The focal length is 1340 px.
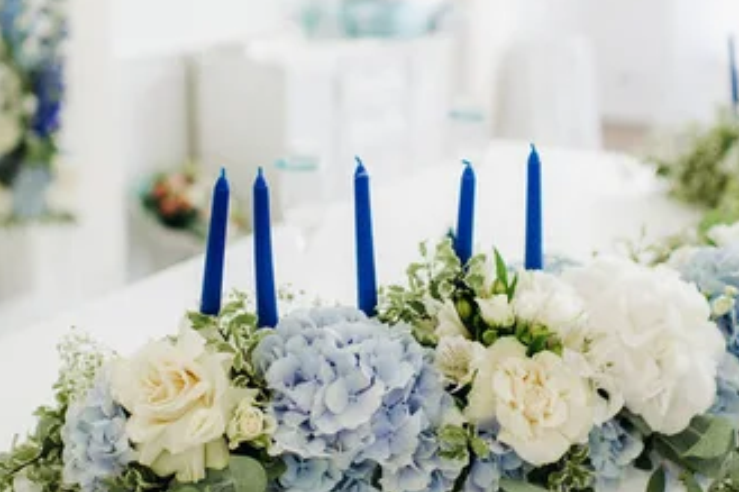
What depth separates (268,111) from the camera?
4.61 metres

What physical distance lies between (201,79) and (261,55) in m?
0.24

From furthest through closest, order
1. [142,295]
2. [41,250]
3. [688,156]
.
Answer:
[41,250], [688,156], [142,295]

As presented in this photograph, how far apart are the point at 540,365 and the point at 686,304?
18 cm

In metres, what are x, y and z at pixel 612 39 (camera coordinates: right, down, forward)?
(1.44, -1.23, 7.89)

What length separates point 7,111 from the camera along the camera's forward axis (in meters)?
3.74

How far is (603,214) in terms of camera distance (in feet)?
8.20

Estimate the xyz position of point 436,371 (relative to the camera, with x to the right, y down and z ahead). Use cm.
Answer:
(6, 12, 128)

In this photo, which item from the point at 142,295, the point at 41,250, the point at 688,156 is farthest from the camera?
the point at 41,250

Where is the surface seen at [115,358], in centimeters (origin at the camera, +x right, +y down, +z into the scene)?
(-23, 10, 124)

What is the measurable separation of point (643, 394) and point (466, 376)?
0.57 ft

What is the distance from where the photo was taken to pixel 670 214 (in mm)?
2483

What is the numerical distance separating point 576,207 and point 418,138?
2.79 m

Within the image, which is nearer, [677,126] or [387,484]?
[387,484]

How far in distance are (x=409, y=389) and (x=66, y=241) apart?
293 centimetres

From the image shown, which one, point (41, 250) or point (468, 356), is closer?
point (468, 356)

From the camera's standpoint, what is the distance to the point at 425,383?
1.26 metres

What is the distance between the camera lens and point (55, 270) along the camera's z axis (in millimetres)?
3981

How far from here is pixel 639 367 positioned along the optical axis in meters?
1.29

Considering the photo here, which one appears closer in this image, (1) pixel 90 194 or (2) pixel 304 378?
(2) pixel 304 378

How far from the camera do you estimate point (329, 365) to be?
120 cm

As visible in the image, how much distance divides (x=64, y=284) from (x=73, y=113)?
1.67ft

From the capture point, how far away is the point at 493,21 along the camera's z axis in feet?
21.3
